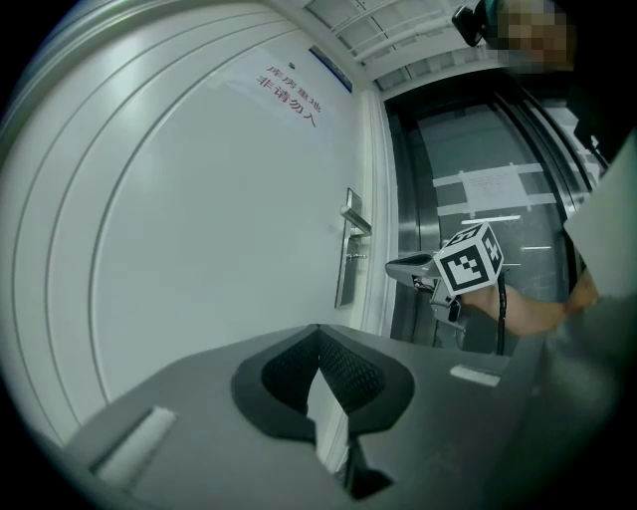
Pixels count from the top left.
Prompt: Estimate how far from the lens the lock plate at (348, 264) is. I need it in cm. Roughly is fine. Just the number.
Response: 38

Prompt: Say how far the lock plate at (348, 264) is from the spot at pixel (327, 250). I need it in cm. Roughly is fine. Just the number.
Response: 7

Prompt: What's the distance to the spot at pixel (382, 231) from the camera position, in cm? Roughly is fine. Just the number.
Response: 46

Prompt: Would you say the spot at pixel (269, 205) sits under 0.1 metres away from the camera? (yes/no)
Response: No.

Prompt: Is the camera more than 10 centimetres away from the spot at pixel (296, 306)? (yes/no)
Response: Yes.

